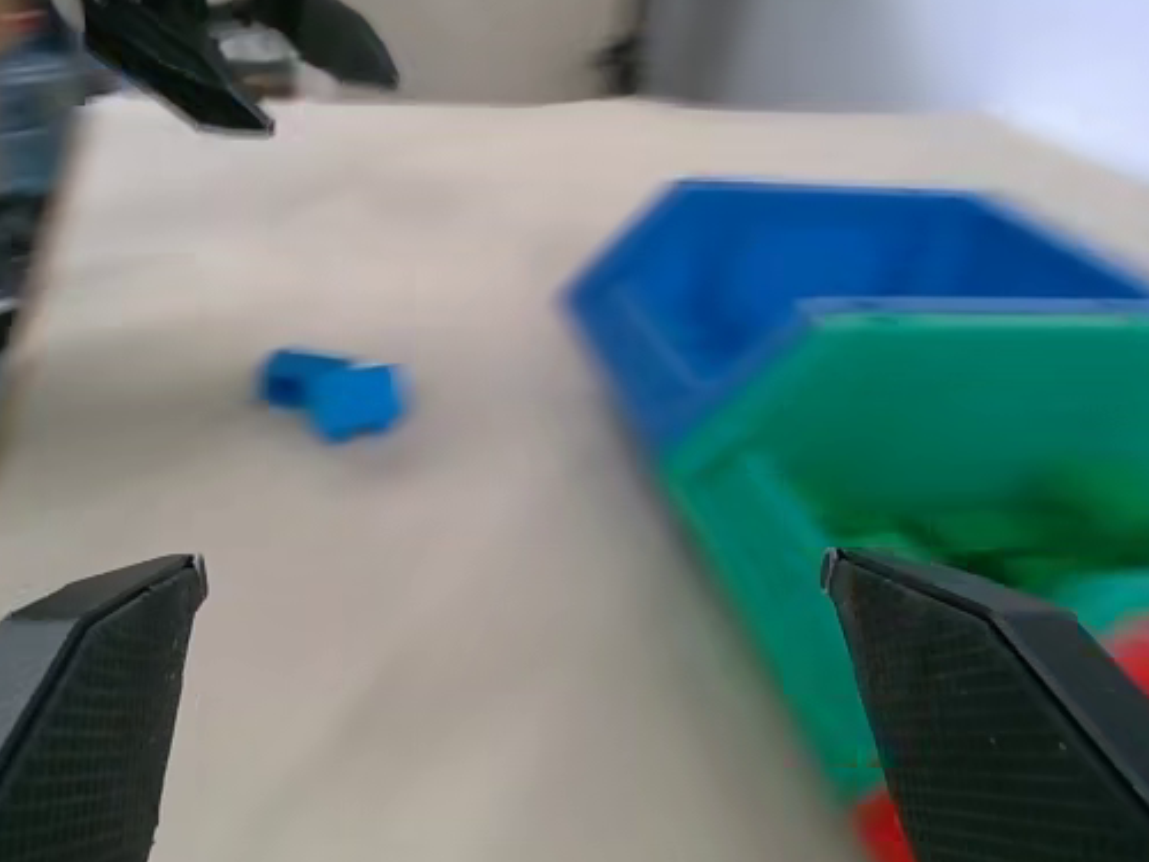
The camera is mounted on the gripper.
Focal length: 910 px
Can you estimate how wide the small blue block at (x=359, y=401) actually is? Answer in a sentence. The estimated width of the small blue block at (x=359, y=401) is 1.3 inches.
